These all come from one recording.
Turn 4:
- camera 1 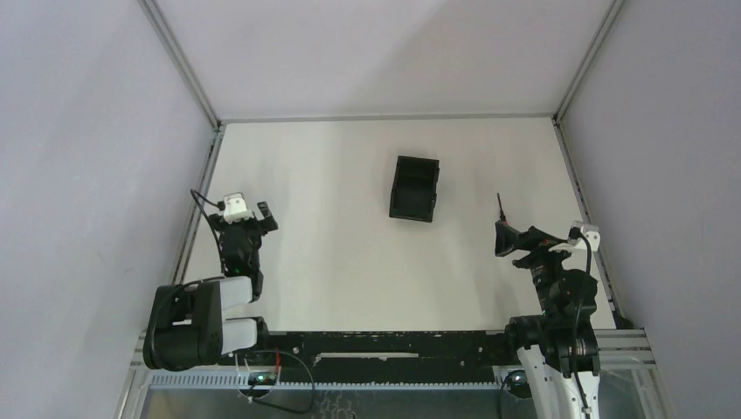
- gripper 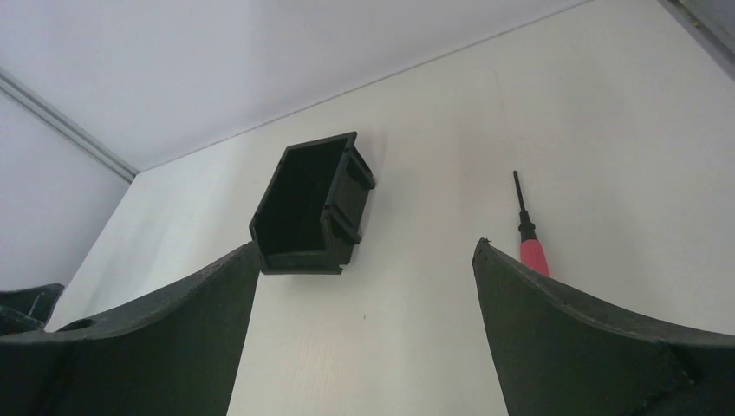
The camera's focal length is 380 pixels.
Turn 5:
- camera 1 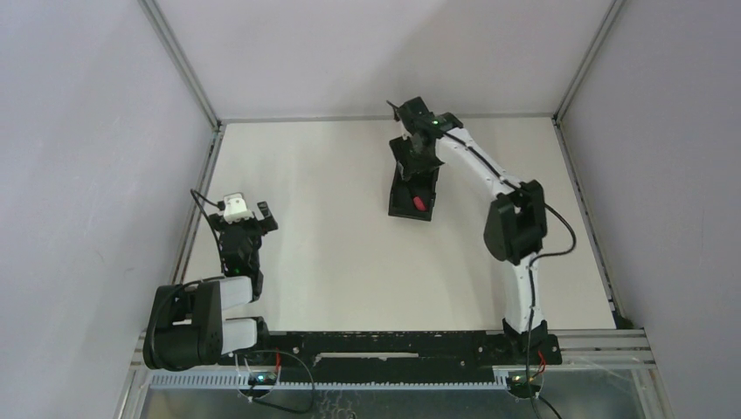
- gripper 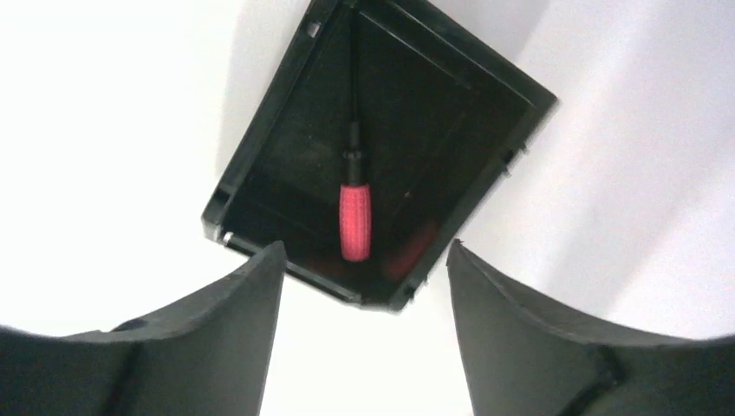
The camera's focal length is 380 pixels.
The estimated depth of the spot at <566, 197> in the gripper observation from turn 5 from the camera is two hundred eighty-two millimetres.
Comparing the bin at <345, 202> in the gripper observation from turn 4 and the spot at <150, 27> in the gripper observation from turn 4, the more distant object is the spot at <150, 27> in the gripper observation from turn 4.
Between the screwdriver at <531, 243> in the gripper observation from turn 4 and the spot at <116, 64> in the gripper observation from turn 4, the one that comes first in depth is the screwdriver at <531, 243> in the gripper observation from turn 4.
